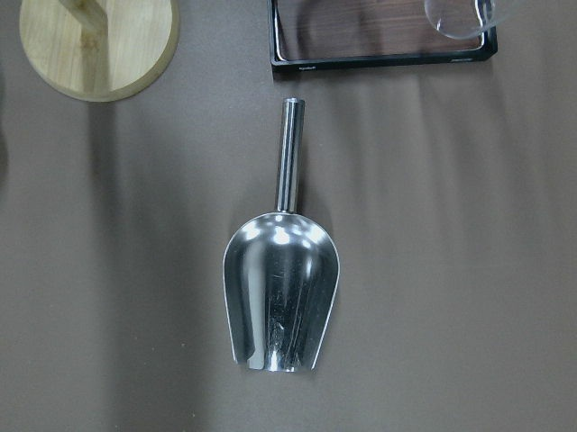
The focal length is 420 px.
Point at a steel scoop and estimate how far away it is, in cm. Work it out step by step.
Position in the image: (282, 301)
Endpoints: (281, 127), (281, 372)
Size in the image = 372 - 127 = 245 px
Real size ~ 21.4 cm
Depth = focal length * real size / size in the image = 420 * 21.4 / 245 = 36.7 cm
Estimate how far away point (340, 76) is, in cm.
39.9
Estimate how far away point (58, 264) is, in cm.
38.4
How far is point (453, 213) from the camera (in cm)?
39.2
